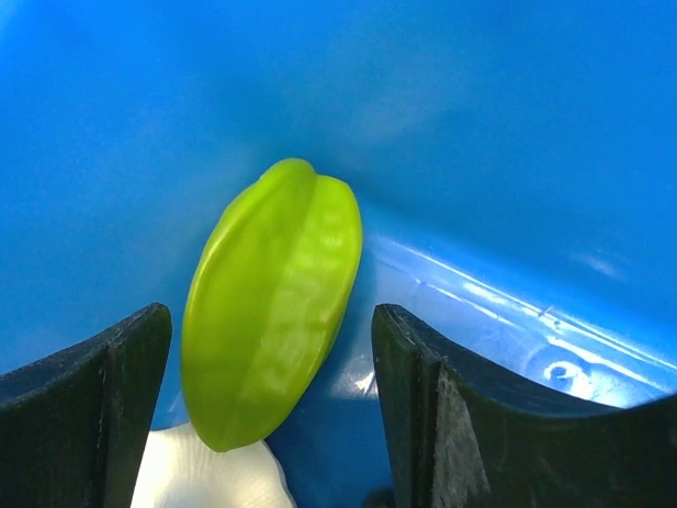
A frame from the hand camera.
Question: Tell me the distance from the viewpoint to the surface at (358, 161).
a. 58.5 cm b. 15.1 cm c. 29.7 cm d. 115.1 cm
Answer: b

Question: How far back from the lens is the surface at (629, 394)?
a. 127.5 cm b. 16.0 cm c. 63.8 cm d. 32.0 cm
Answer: b

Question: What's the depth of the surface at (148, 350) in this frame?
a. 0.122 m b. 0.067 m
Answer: a

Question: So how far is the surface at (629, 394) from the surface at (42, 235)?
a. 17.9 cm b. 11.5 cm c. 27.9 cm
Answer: a

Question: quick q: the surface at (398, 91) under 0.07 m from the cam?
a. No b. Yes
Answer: a

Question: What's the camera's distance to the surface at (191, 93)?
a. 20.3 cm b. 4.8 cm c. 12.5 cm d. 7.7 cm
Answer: c

